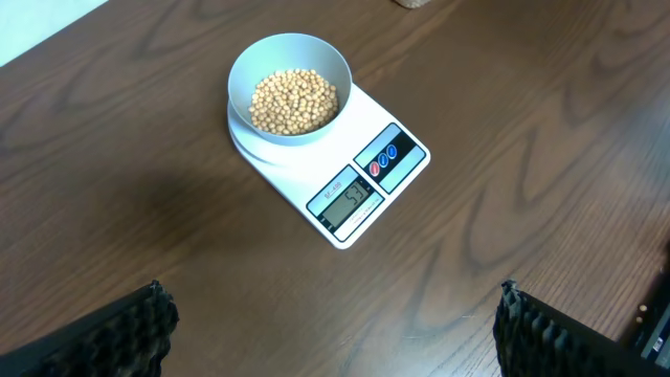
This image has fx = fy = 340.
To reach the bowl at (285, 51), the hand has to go left.
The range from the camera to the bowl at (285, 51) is 36 cm.
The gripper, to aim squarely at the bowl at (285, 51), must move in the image up.
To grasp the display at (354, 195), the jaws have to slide right.
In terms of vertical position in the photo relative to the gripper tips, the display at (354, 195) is further up.
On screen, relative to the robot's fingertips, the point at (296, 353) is lower.
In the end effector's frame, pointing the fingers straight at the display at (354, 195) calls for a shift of 2 cm right and 9 cm down.
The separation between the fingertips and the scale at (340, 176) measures 28 cm.
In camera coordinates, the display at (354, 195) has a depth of 36 cm.
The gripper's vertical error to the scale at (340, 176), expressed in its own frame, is 8 cm down.
